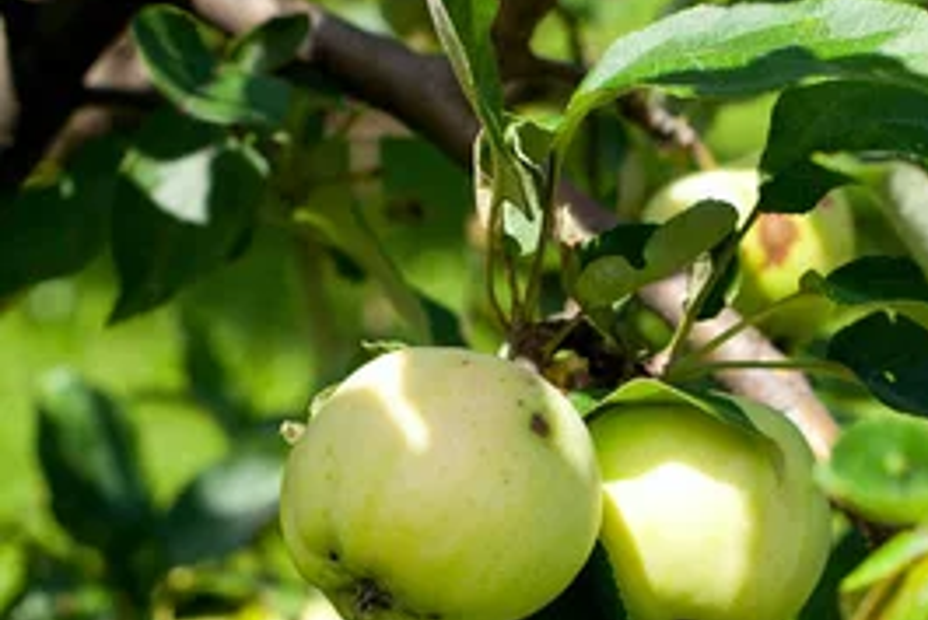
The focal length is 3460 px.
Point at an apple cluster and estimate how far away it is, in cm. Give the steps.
Pixel: (537, 499)
Opposite edges: (285, 478), (824, 527)
Apparent span = sqrt((824 - 285)**2 + (527 - 478)**2) = 541 px
True span ~ 10.7 cm
Distance = focal length * true span / apparent span = 3460 * 10.7 / 541 = 68.4 cm
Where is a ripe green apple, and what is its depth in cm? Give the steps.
Pixel: (442, 495)
Opposite edges: (285, 527), (597, 467)
Apparent span = sqrt((597 - 285)**2 + (527 - 467)**2) = 318 px
True span ~ 6.2 cm
Distance = focal length * true span / apparent span = 3460 * 6.2 / 318 = 67.5 cm
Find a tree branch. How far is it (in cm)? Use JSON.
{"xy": [442, 124], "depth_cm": 81.4}
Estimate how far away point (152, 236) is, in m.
0.929
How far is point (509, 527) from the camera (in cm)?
66.6
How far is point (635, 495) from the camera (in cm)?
70.8
